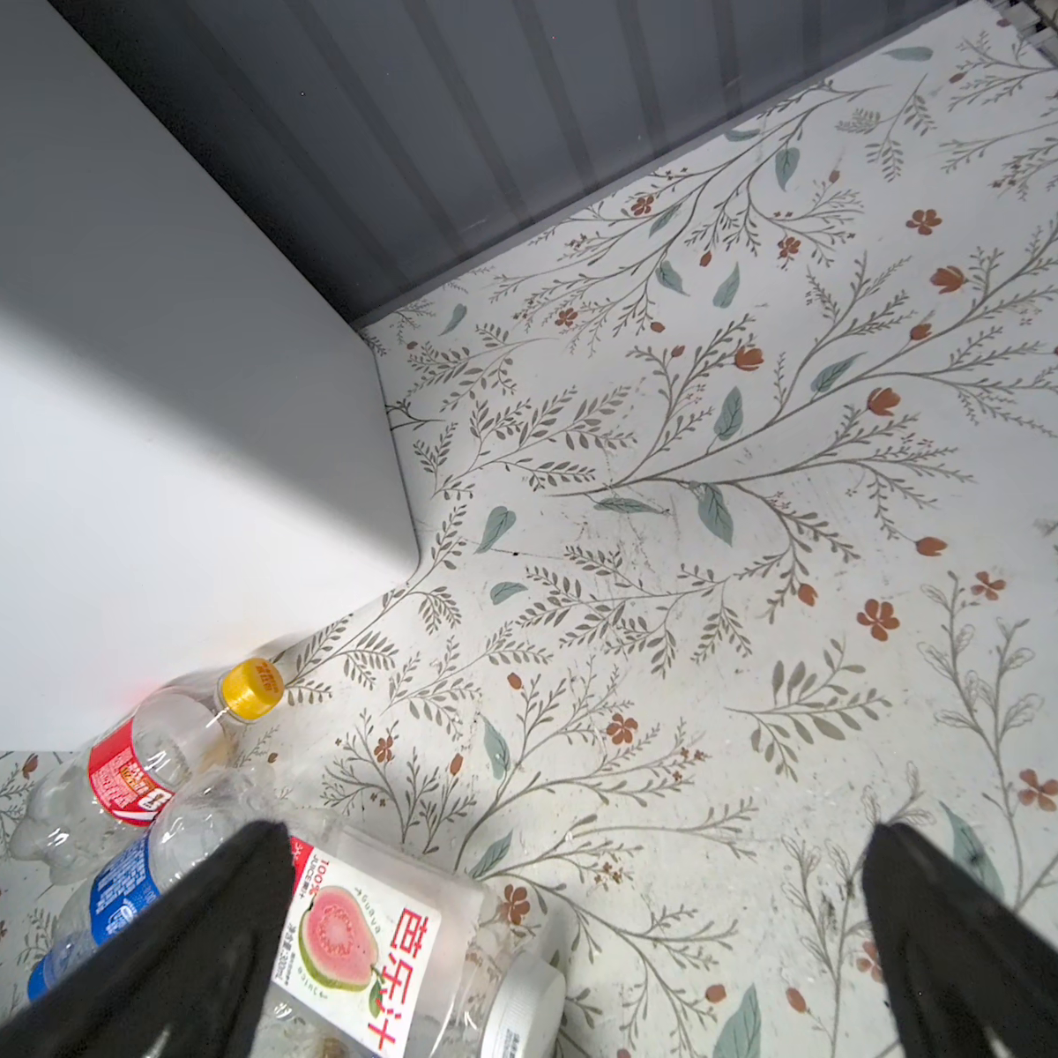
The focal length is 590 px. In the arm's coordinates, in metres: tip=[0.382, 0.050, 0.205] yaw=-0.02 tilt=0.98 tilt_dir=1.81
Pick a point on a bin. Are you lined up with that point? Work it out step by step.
Bin: at (38, 458)
Spot straight below the gripper: (729, 838)
Offset right in the image ≈ -0.193 m
Offset up in the image ≈ 0.111 m
Image right, in the arm's axes = (cos(yaw), sin(yaw)) = (cos(-0.02), sin(-0.02)) = (1.000, -0.020)
Image up, in the arm's axes = (-sin(yaw), cos(yaw)) = (0.020, 1.000)
Move = offset right × image right + offset up × image up = -0.193 × (1.000, -0.020) + 0.111 × (0.020, 1.000) = (-0.191, 0.115) m
Target = tip + move = (0.382, 0.050) + (-0.191, 0.115) = (0.191, 0.165) m
Distance to move = √((-0.191)² + 0.115²) = 0.223 m
Lined up (within 0.02 m)? 0.223 ≥ 0.02, so no
